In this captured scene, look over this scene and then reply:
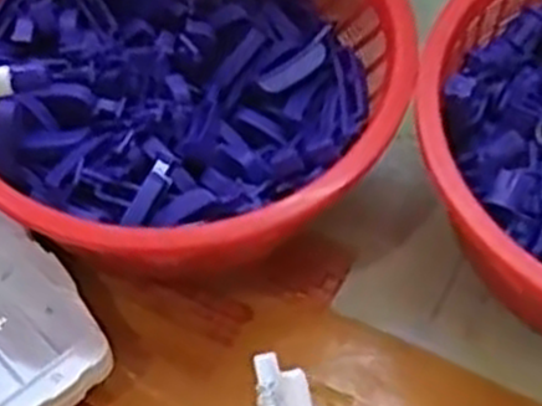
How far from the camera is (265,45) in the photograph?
1.371 ft

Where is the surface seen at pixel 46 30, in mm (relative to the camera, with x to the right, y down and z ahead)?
(-89, -69, 392)

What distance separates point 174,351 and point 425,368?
9.9 cm

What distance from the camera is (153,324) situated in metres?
0.401

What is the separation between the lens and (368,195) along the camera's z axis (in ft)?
1.428

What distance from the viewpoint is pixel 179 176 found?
1.230 ft

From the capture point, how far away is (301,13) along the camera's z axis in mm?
435

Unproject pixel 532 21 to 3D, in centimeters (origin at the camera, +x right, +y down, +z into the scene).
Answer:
(10.2, -7.1, 41.3)

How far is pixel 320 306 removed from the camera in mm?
410

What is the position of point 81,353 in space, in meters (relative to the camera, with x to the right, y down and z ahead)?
(-0.069, 0.055, 0.357)

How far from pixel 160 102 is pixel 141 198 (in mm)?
48

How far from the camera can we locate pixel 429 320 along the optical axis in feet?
1.333

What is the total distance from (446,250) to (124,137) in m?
0.142

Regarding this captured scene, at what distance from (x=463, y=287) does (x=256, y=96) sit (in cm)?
11.4

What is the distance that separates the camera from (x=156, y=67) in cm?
39.9

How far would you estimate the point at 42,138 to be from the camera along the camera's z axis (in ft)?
1.252

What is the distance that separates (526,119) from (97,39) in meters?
0.170

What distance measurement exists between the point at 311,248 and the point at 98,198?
0.100 meters

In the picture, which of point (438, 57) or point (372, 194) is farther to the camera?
point (372, 194)
